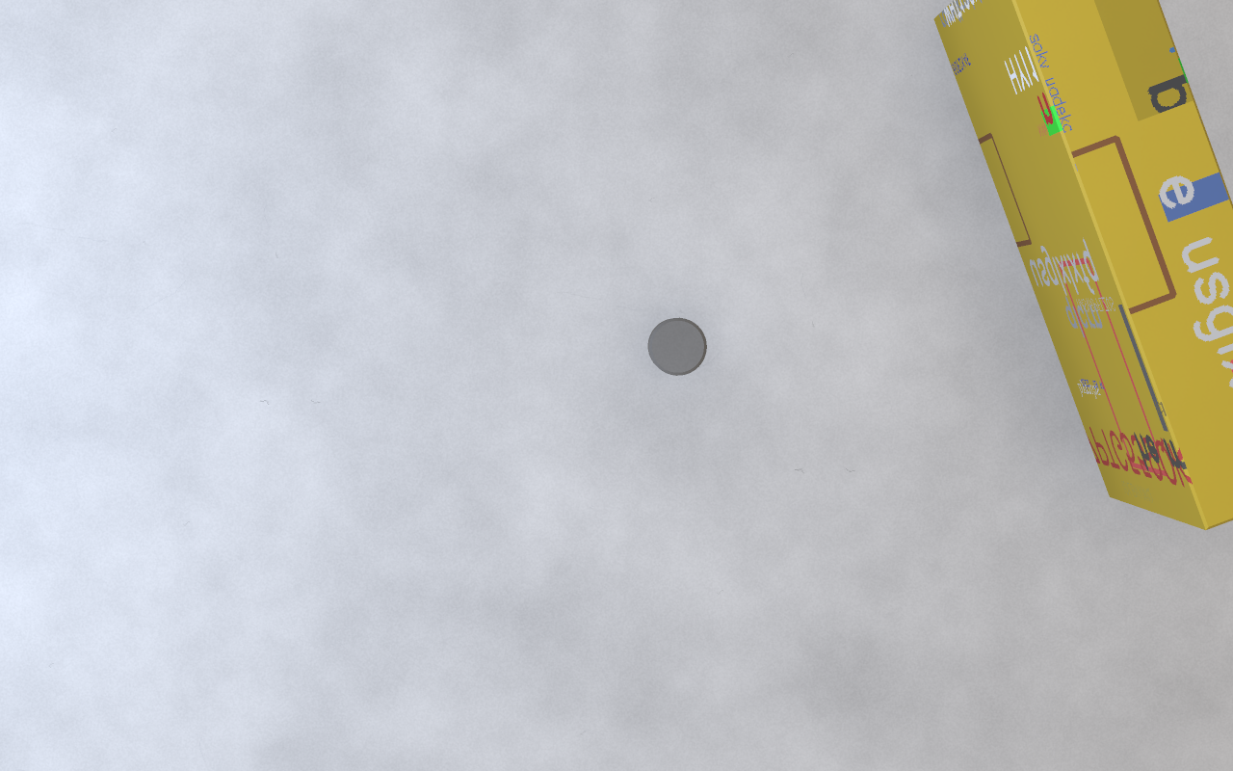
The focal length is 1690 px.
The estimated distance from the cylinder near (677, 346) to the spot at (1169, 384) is 157 mm.
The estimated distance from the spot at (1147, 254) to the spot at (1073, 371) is 91 mm.
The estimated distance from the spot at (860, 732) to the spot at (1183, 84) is 245 mm.
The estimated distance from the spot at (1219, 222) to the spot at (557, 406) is 225 mm.
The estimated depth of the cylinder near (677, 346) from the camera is 561 mm.
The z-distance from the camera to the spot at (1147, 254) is 488 mm.
